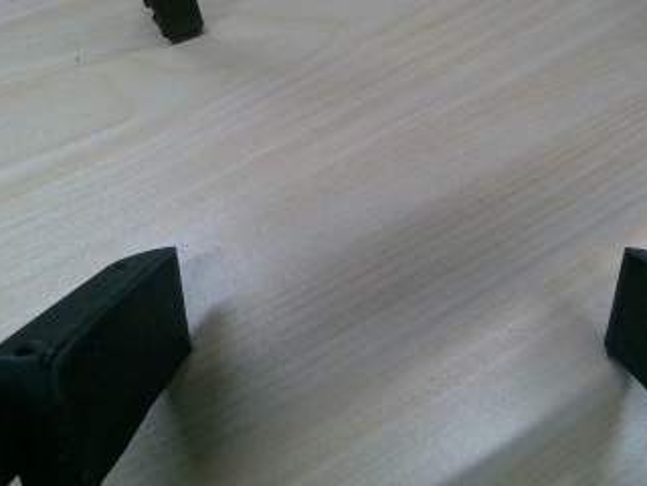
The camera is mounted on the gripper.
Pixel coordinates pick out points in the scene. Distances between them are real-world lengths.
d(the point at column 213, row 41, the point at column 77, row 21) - 48 mm
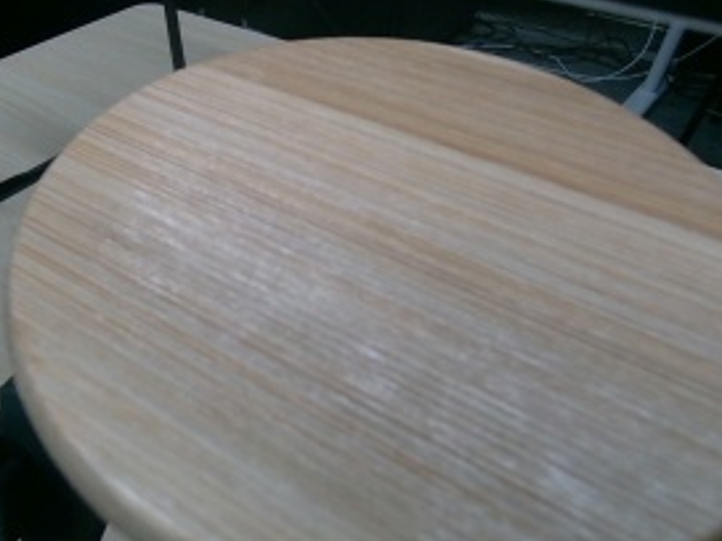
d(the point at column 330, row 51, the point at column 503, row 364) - 68 mm
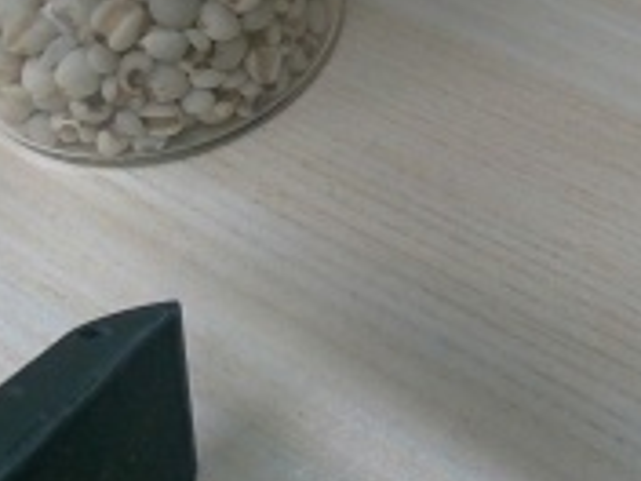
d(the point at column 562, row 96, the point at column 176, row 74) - 59 mm
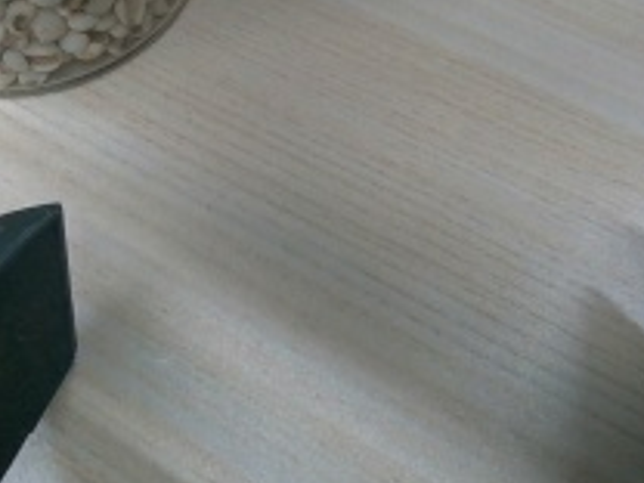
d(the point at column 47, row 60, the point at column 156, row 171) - 26 mm
